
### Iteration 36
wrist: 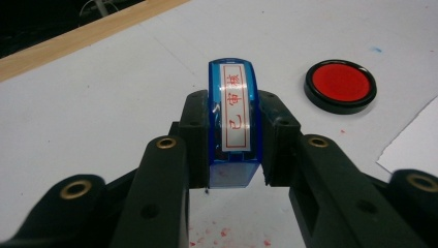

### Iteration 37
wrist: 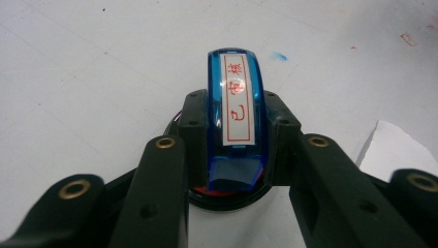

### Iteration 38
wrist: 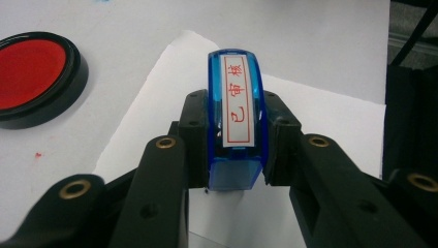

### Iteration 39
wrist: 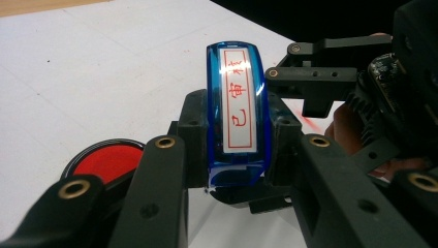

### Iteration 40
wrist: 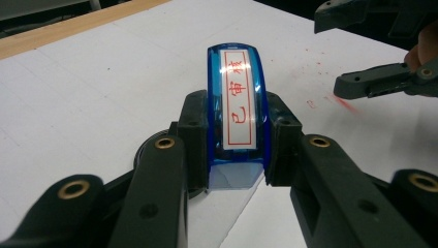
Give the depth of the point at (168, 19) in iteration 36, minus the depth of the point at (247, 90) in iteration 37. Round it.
25 centimeters.

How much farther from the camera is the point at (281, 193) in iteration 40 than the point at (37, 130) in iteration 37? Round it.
5 centimeters.

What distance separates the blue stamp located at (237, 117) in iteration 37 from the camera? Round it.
9 centimeters.

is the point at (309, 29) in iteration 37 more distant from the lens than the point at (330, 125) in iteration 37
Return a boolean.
True

